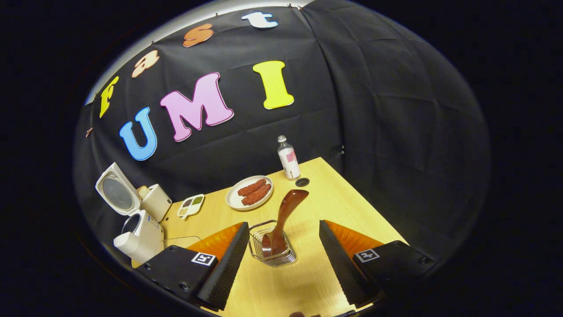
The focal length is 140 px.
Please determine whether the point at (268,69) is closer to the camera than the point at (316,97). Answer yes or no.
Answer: Yes
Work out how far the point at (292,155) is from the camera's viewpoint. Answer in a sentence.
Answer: That's 19.9 inches.
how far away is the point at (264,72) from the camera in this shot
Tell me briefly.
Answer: Somewhere near 22.7 inches.
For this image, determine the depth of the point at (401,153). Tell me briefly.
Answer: 20.1 inches, roughly.
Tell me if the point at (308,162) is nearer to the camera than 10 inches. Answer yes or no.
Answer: No
